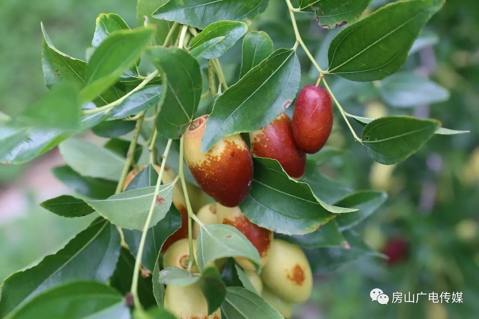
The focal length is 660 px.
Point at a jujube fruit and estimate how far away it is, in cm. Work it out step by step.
Pixel: (220, 165)
Endpoints: (190, 125), (244, 199)
Size in pixels = sqrt((244 - 190)^2 + (199 - 125)^2) = 92 px
True size: about 3.5 cm
Depth = focal length * true size / size in pixels = 660 * 3.5 / 92 = 25.1 cm
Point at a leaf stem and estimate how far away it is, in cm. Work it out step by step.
Pixel: (146, 230)
Endpoints: (134, 305), (170, 139)
Size in pixels = sqrt((170 - 134)^2 + (305 - 139)^2) = 170 px
True size: about 6.0 cm
Depth = focal length * true size / size in pixels = 660 * 6.0 / 170 = 23.3 cm
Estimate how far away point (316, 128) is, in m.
0.26
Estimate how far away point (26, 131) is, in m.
0.24
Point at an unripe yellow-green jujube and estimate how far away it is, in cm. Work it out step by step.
Pixel: (287, 272)
Endpoints: (275, 239), (299, 303)
Size in pixels = sqrt((299 - 275)^2 + (303 - 239)^2) = 68 px
True size: about 3.0 cm
Depth = focal length * true size / size in pixels = 660 * 3.0 / 68 = 29.1 cm
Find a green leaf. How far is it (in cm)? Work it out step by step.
Pixel: (285, 201)
Endpoints: (252, 184), (325, 223)
Size in pixels = sqrt((325 - 252)^2 + (223 - 184)^2) = 83 px
True size: about 3.3 cm
Depth = focal length * true size / size in pixels = 660 * 3.3 / 83 = 26.2 cm
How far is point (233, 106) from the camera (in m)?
0.25
